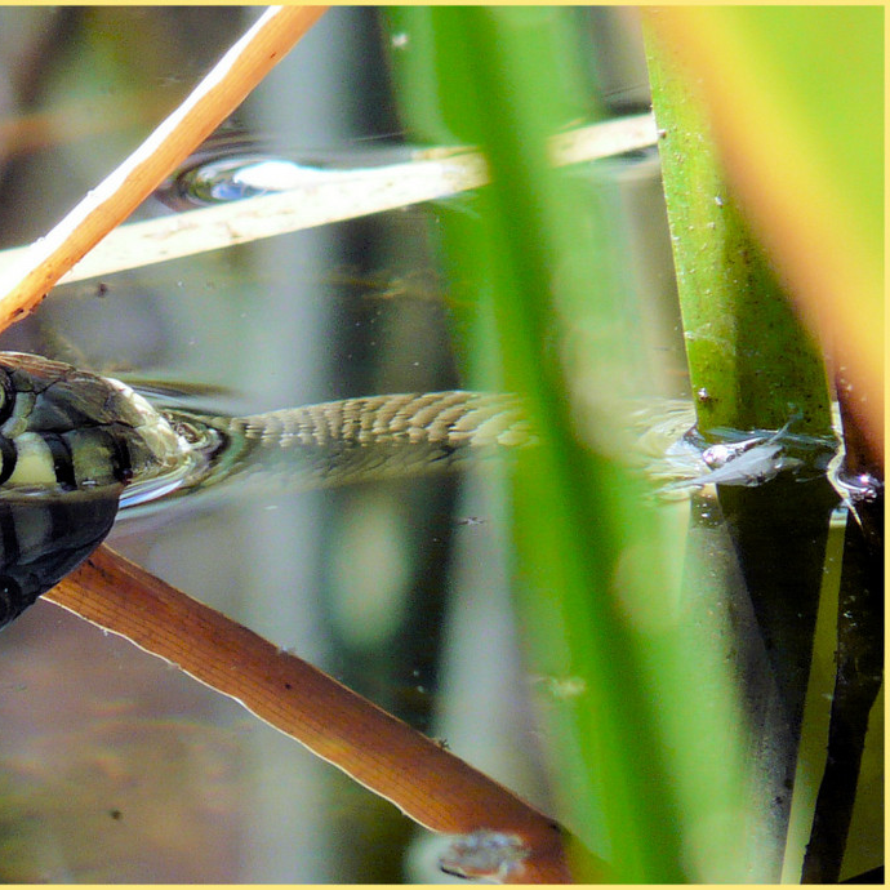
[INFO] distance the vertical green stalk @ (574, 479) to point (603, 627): 10 mm.
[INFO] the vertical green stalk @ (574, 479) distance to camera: 123 mm.
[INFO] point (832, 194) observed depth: 121 mm.
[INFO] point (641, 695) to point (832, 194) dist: 36 mm.
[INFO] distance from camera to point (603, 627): 123 mm.
